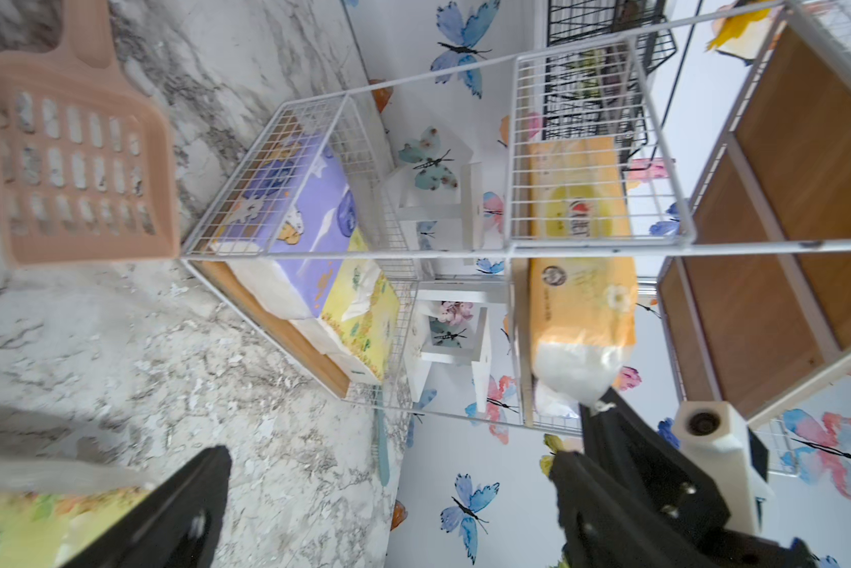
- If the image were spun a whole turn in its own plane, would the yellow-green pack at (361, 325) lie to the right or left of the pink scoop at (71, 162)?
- right
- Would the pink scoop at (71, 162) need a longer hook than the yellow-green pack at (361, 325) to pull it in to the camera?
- no
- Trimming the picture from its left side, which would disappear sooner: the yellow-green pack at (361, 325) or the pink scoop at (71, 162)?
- the pink scoop
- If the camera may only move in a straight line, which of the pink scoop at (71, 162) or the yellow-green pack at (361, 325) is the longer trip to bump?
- the yellow-green pack
